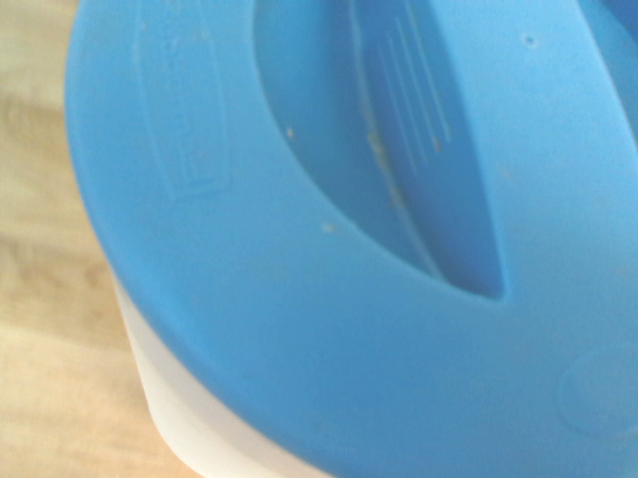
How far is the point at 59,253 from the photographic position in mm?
359

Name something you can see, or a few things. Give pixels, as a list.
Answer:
- blue lid [359,239]

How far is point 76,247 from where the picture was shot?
1.193 feet

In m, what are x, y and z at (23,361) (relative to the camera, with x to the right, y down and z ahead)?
(-0.158, 0.065, 0.327)

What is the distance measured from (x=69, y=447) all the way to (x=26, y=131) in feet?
0.657

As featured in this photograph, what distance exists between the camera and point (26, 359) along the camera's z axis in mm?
328

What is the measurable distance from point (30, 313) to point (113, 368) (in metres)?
0.055

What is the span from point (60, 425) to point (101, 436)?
2.2 cm

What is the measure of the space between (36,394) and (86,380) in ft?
0.082

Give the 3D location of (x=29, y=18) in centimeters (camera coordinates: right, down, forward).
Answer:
(-20.5, -15.8, 43.2)

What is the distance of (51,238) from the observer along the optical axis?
0.362m

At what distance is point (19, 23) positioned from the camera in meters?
0.428

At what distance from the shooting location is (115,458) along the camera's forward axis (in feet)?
1.052

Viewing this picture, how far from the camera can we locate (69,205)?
375 millimetres

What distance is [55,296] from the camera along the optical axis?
347 mm
